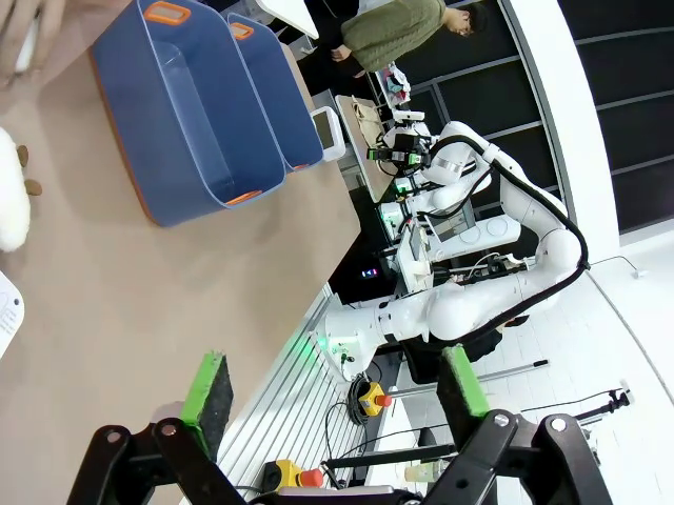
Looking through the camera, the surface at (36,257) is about 24.8 cm away.
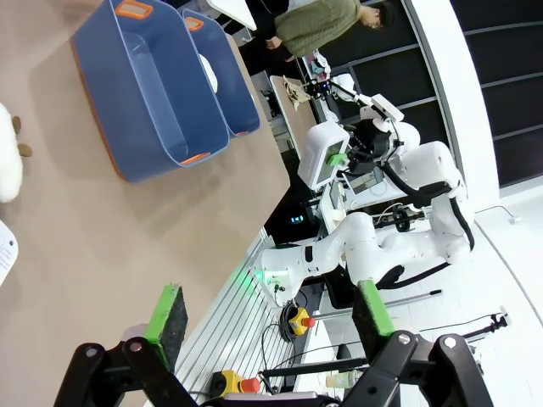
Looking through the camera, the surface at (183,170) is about 53.3 cm away.
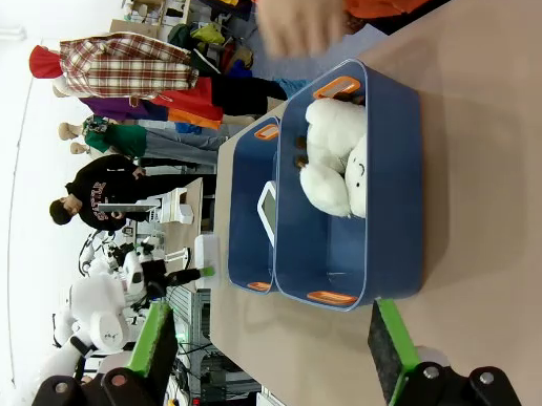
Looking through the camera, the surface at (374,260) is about 35.7 cm away.
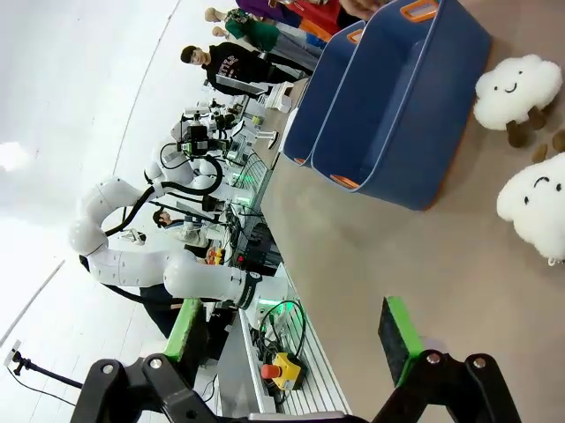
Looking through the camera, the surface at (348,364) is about 38.6 cm away.
